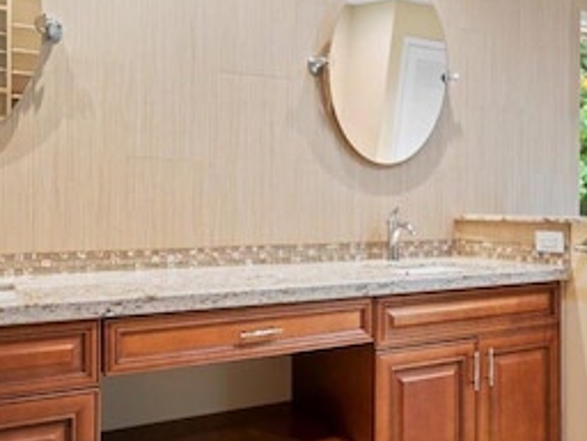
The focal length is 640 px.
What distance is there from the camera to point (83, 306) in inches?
56.6

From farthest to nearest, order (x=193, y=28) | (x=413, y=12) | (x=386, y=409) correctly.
(x=413, y=12) > (x=193, y=28) > (x=386, y=409)

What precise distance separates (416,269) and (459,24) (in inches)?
47.3

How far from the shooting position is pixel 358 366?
1.91 m

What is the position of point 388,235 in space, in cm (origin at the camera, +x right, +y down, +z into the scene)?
(38, 6, 253)

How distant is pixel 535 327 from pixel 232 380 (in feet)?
3.41

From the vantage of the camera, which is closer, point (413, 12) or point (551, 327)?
point (551, 327)

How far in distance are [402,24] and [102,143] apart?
1301 millimetres

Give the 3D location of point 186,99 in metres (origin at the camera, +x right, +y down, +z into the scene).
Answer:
(-0.35, -0.41, 2.17)

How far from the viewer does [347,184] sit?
2481 millimetres

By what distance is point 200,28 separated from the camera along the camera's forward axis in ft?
7.19

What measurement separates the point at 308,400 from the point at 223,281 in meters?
0.64

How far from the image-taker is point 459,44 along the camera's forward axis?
2750 millimetres

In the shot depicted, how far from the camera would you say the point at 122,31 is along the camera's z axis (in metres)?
2.07

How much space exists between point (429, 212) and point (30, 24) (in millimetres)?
1644

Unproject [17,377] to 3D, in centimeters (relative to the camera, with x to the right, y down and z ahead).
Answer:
(-58, 33, 139)

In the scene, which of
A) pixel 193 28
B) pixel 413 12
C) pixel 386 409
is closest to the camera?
pixel 386 409

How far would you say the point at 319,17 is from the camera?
2.41 metres

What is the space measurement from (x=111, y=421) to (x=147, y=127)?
0.93 metres

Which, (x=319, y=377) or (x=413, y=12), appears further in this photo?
(x=413, y=12)

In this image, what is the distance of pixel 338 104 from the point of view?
2.42 meters

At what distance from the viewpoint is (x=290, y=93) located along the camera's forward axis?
2352 millimetres
